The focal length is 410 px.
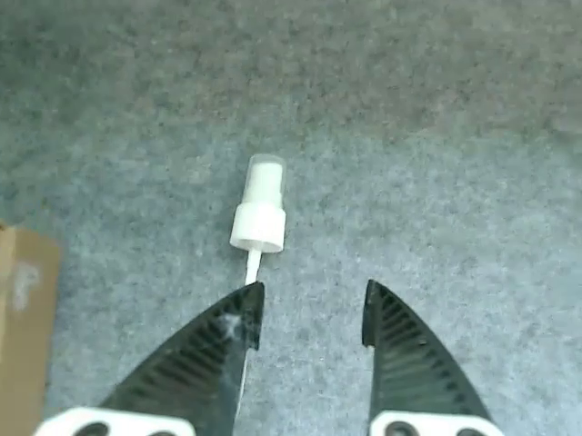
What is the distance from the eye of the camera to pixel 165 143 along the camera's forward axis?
0.20 meters

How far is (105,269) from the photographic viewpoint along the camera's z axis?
17.9cm

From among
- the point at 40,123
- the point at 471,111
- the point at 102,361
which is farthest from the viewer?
the point at 471,111

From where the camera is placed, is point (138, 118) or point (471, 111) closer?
point (138, 118)

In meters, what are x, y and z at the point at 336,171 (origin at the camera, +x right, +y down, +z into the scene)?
(0.017, -0.024, 0.204)

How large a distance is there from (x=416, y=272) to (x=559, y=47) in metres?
0.17

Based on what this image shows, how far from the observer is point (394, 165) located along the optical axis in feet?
0.68

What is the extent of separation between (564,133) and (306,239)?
0.16m

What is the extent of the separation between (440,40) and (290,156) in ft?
0.37

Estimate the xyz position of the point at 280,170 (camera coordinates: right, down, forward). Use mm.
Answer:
(-10, -22, 189)

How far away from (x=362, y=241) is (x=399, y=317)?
0.09 m

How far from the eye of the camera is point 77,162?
0.618 feet

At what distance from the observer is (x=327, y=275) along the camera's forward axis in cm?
19.0

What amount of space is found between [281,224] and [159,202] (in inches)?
2.27

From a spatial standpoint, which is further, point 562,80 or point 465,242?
point 562,80

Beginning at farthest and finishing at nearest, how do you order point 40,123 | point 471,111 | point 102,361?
point 471,111 → point 40,123 → point 102,361

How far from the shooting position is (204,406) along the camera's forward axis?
8.2 centimetres

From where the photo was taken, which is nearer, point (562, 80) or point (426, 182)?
point (426, 182)

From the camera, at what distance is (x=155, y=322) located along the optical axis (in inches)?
6.93

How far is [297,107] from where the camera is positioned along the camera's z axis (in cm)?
20.9

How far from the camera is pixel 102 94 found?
0.648 feet

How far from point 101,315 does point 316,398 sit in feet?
0.32

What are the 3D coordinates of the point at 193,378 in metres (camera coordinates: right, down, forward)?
(-0.023, 0.034, 0.088)
